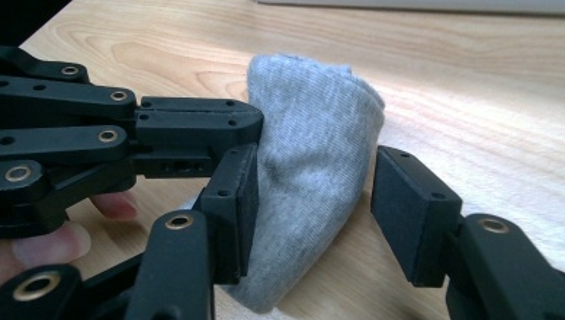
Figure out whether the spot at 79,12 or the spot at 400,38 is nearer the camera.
Pretty sure it's the spot at 400,38.
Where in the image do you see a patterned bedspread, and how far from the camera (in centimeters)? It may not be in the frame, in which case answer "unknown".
unknown
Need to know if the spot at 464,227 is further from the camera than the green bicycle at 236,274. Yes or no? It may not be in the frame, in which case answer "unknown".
unknown
